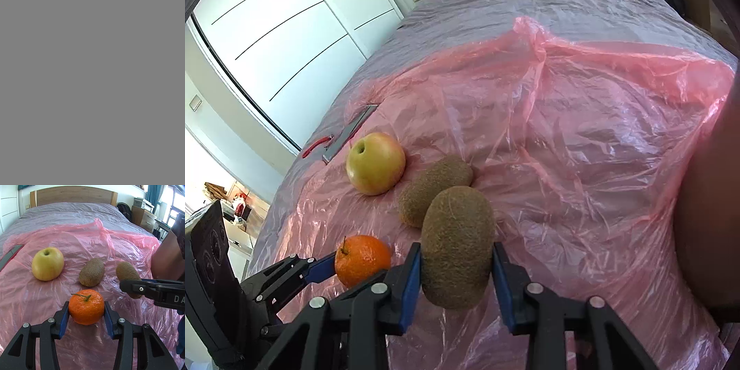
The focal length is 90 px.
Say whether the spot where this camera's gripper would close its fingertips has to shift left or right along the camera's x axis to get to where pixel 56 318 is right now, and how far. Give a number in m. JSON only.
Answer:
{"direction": "left", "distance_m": 0.026}

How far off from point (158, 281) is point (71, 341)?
17.6cm

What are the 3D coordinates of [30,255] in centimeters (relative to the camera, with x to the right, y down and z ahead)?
(-17.0, -6.4, 19.2)

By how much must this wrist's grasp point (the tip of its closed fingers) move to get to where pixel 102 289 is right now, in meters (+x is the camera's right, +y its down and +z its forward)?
(0.029, -0.016, 0.038)

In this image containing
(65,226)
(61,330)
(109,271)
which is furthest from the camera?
(65,226)

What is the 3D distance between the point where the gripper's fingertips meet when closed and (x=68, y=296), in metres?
0.04

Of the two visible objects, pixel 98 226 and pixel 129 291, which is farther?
pixel 98 226

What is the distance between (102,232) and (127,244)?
0.10m

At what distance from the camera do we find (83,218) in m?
0.52

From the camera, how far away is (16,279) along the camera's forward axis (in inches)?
5.46

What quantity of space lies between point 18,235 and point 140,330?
52.8 centimetres

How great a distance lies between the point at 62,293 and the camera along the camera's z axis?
149mm

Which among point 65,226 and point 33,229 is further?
point 33,229

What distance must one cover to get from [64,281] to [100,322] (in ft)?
0.33

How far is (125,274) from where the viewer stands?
135 mm

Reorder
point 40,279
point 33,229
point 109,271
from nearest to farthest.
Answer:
point 40,279, point 109,271, point 33,229

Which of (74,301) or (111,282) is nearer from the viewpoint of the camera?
(74,301)

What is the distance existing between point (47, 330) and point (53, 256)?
0.435 feet

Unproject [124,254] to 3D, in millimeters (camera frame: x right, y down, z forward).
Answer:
(91, -65, 230)

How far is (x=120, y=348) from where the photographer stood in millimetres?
43

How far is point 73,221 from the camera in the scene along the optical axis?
1.377ft

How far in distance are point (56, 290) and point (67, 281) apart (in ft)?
0.10

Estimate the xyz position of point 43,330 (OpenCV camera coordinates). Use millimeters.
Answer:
(-41, 45, 56)

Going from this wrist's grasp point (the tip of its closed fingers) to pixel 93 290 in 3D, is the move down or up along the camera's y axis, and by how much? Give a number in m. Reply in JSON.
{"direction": "up", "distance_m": 0.023}

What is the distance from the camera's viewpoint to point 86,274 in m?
0.16

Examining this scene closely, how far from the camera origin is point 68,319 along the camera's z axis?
0.399 ft

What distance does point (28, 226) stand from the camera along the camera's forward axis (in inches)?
15.02
